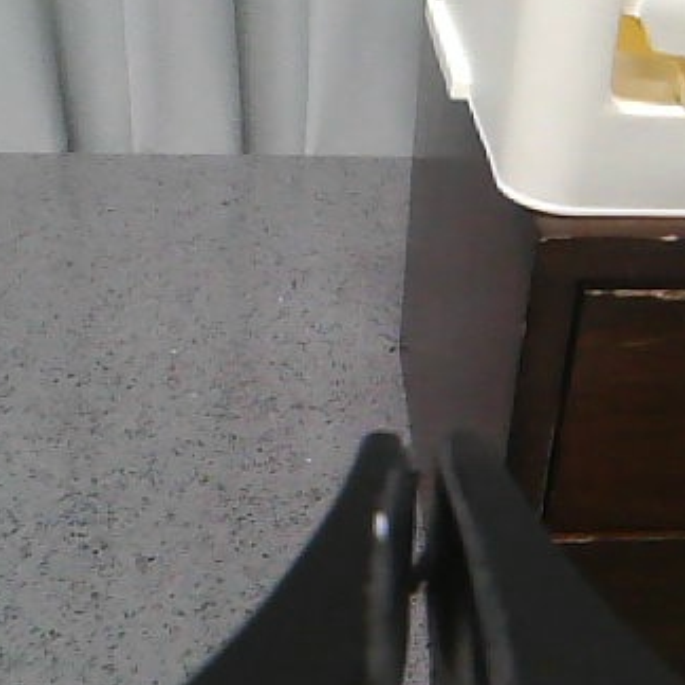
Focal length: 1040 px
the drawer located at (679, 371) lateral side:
right
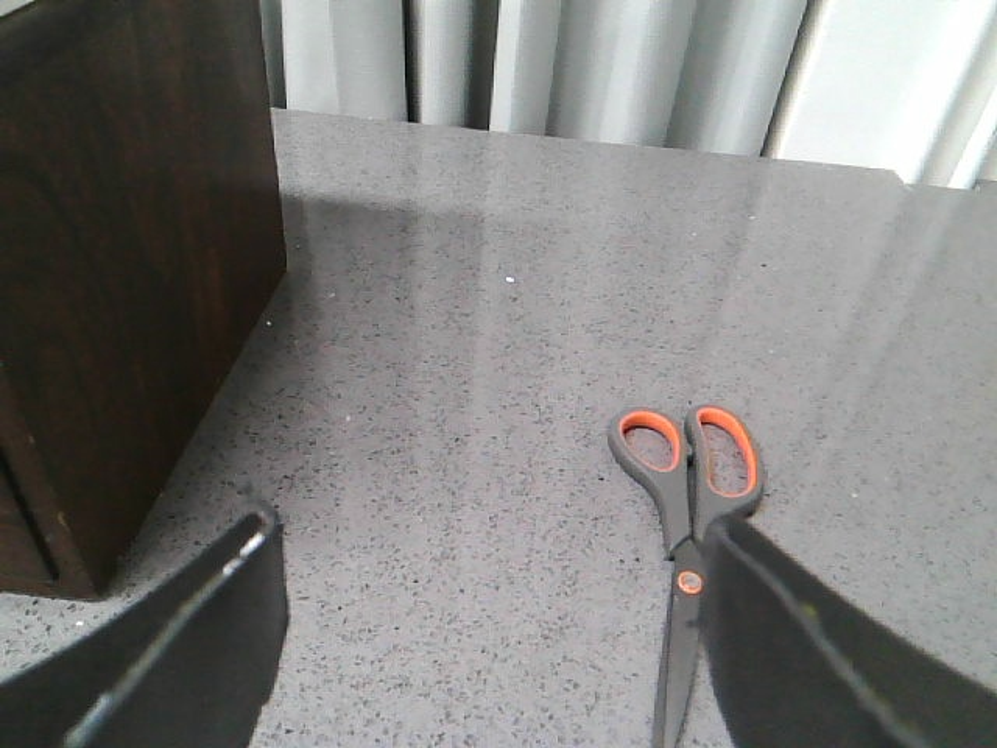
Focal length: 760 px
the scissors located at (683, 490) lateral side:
right
